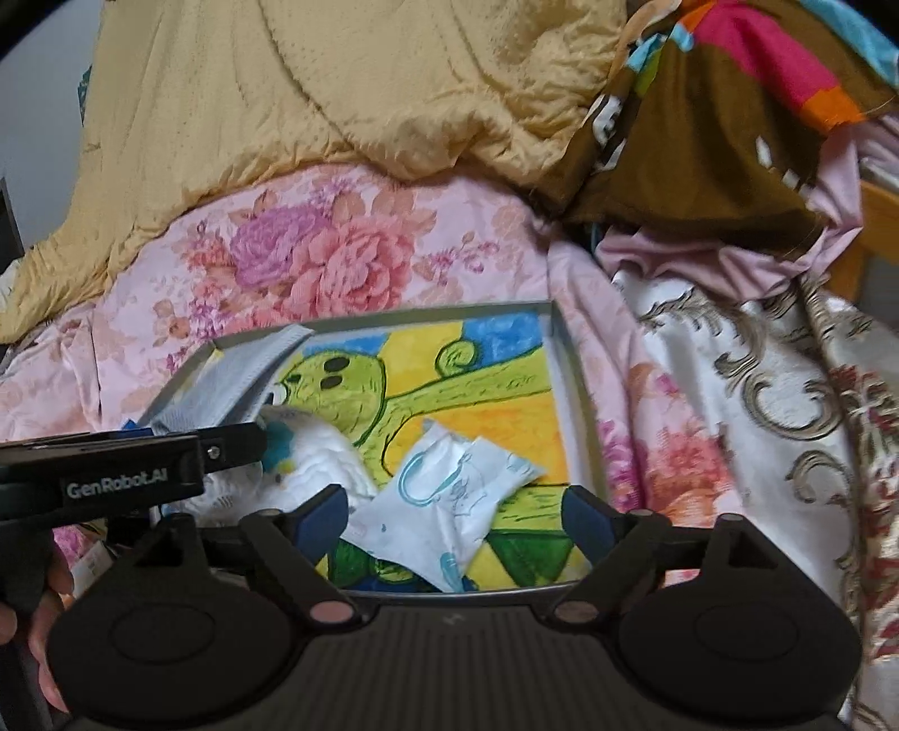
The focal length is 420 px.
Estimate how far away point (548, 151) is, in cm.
41.9
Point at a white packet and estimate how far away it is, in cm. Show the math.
Pixel: (450, 506)
Endpoints: (397, 472), (487, 534)
Size in pixels = √((487 - 397)² + (534 - 472)²) = 109 px
Physical size ≈ 5.2 cm
Depth = focal length × physical size / size in pixels = 420 × 5.2 / 109 = 20.0 cm
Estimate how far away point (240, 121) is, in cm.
48.1
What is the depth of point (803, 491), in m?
0.158
